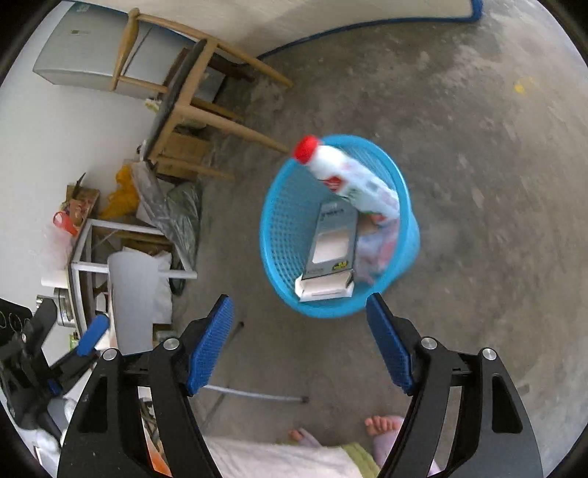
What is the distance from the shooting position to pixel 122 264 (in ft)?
1.56

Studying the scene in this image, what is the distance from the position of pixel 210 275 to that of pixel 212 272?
0.079ft

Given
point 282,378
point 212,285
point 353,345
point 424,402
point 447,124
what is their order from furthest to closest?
point 212,285 > point 282,378 > point 353,345 > point 447,124 > point 424,402

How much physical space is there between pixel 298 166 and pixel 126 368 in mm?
361

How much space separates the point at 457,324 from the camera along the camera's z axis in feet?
1.06

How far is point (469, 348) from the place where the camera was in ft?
0.97

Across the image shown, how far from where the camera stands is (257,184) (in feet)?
2.60

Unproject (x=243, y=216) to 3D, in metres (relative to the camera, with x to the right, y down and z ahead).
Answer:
(-0.217, -0.100, 0.836)

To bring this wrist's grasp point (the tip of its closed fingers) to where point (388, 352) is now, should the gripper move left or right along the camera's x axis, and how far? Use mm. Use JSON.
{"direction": "right", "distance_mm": 35}

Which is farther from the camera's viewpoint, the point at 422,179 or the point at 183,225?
the point at 183,225

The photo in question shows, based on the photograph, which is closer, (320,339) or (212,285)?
(320,339)

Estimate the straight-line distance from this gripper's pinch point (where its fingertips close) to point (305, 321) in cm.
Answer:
48.1

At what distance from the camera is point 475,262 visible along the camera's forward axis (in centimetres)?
31.5

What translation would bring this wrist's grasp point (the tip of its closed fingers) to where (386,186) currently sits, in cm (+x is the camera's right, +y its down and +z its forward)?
(11.2, -11.1, 15.0)

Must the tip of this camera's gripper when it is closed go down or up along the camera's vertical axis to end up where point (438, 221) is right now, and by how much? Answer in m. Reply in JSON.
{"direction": "up", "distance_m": 0.076}

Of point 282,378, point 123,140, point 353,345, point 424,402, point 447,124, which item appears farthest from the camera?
point 123,140

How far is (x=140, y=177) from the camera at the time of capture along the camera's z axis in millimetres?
1057

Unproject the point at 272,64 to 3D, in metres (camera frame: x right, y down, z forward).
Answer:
(-0.138, -0.869, 0.855)

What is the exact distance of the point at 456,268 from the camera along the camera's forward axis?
0.34 metres

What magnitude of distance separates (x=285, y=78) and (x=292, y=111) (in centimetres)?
15.5

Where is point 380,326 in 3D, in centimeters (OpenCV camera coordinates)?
(3.5, 3.7, 9.2)

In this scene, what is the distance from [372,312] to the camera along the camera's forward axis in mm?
102

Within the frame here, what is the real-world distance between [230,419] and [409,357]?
115.7 centimetres

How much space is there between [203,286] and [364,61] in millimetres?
1151

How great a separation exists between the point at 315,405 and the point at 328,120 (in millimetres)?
809

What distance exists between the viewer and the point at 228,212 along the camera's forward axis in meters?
0.92

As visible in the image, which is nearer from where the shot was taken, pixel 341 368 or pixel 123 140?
pixel 341 368
